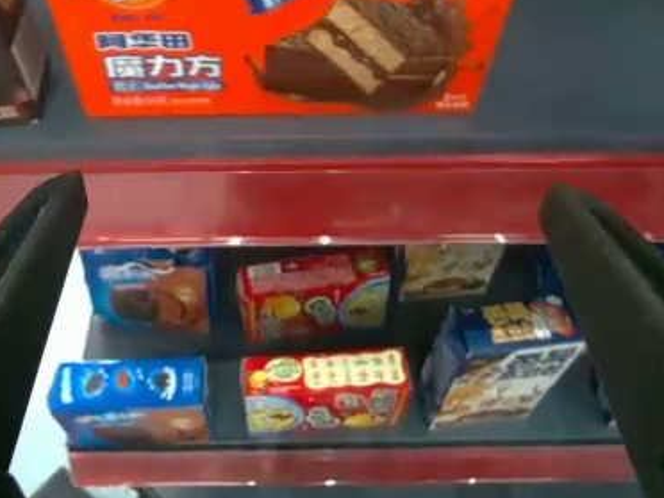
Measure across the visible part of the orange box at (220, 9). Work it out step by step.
Actual size ≈ 15.7 cm
Endpoints: (52, 9), (507, 9)
Size in the image = 507 - 52 = 455 px
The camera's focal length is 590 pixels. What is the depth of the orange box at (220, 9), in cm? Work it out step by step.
Distance = focal length × actual size / size in the image = 590 × 15.7 / 455 = 20.4 cm
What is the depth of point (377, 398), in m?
0.526
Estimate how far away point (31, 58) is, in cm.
23.2
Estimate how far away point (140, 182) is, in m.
0.231
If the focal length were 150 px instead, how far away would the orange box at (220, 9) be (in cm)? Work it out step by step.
Distance = focal length × actual size / size in the image = 150 × 15.7 / 455 = 5.2 cm
